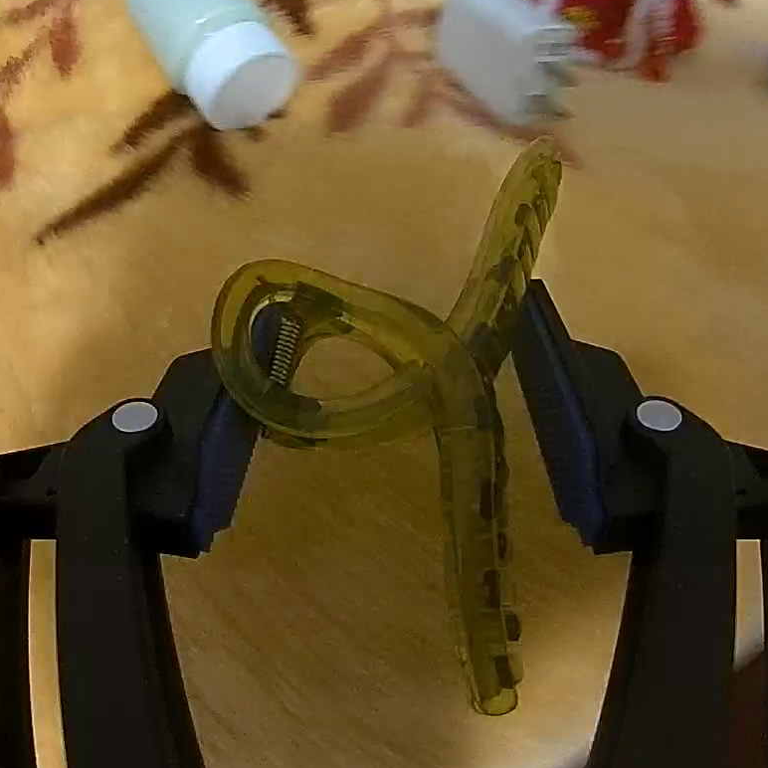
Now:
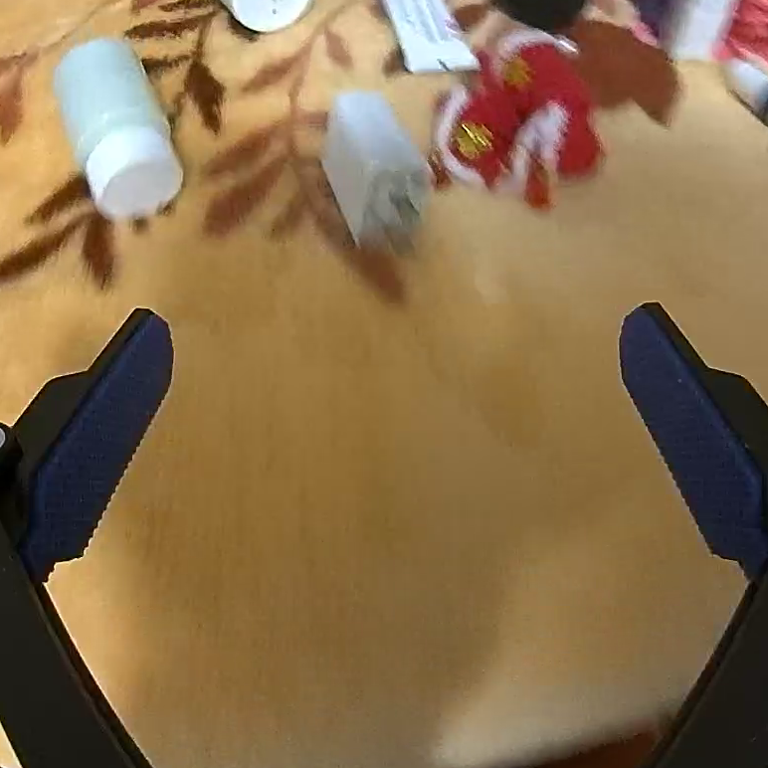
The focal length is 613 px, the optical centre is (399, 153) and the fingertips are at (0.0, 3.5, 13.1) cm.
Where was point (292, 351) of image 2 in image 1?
[482, 225]
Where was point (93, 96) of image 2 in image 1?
[183, 1]
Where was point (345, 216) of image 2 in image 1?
[482, 97]
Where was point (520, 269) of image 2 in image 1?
[668, 127]
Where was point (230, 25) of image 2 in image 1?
out of view
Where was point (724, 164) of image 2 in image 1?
out of view
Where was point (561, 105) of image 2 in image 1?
out of view
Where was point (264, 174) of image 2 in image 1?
[375, 71]
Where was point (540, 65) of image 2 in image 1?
out of view
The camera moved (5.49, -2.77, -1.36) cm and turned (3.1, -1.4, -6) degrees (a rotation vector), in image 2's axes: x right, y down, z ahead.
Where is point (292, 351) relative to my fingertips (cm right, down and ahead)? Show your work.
In image 1: (482, 225)
Lens distortion: small
Corrected for the turn = (482, 225) rotated by (-3.1, 1.4, 6) degrees = (488, 268)
Parallax in x = 488 − 292 = 196 px
Pixels from centre = 488 − 399 = 89 px
Depth = (focal length × move right − pixels from centre × move ahead) / parallax = (613 × 5.49 − 89 × (-1.36)) / 196 = (3365.37 − (-121.04)) / 196 = 3486.41 / 196 = 17.8 cm
Right of the camera ≈ -3.2 cm
Down from the camera ≈ 6.0 cm
Offset = (right, down, depth) − fingertips = (-3.2, 6.0, 17.8) − (0.0, 3.5, 13.1) = (-3.2, 2.5, 4.7) cm
Is that point where the fingertips would close? no
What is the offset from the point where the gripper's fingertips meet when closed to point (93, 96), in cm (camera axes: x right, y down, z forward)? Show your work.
In image 1: (183, 1)
Lens distortion: too large to triangulate
Depth ≈ 21.7 cm
Right of the camera ≈ -12.0 cm
Down from the camera ≈ -2.2 cm
Offset = (right, down, depth) − fingertips = (-12.0, -2.2, 21.7) − (0.0, 3.5, 13.1) = (-12.0, -5.7, 8.6) cm
Is that point where the fingertips would close? no
